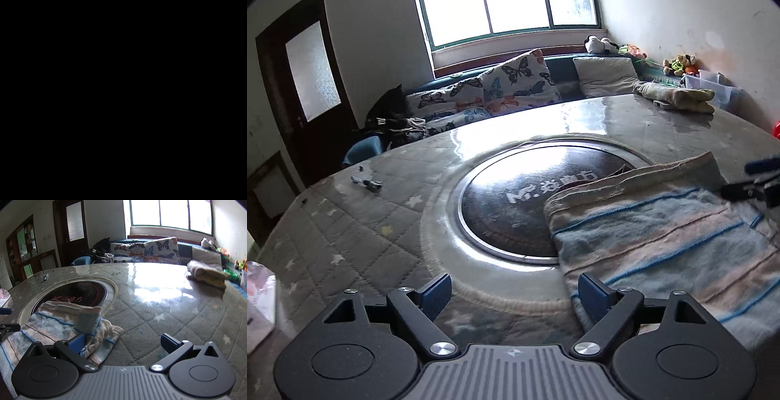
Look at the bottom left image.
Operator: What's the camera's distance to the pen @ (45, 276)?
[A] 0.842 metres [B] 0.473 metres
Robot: [B]
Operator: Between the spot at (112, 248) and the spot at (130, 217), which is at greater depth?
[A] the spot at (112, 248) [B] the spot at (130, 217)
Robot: [B]
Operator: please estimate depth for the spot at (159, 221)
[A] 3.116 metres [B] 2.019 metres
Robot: [B]
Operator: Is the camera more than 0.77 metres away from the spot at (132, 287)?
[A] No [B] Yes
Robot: [A]
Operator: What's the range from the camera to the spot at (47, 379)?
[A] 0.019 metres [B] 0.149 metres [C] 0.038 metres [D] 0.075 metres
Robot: [C]
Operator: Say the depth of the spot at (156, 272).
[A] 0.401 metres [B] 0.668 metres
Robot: [A]
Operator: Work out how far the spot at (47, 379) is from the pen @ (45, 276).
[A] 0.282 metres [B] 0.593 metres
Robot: [B]
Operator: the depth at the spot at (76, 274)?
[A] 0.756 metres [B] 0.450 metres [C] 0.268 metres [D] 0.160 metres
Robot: [B]
